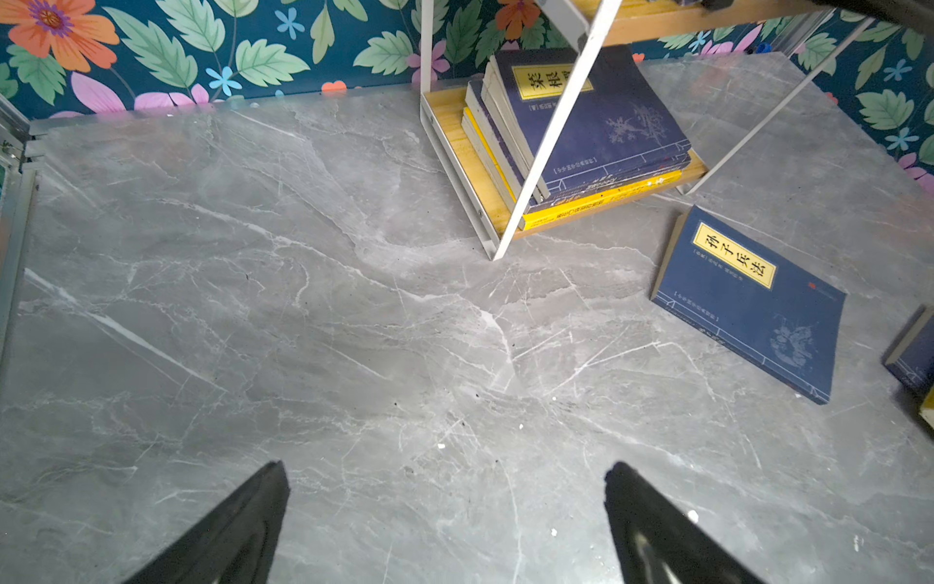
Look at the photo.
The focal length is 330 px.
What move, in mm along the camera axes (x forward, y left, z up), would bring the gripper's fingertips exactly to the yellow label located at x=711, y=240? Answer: (281, -305, 111)
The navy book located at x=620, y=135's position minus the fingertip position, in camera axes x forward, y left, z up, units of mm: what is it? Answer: (223, -169, 197)
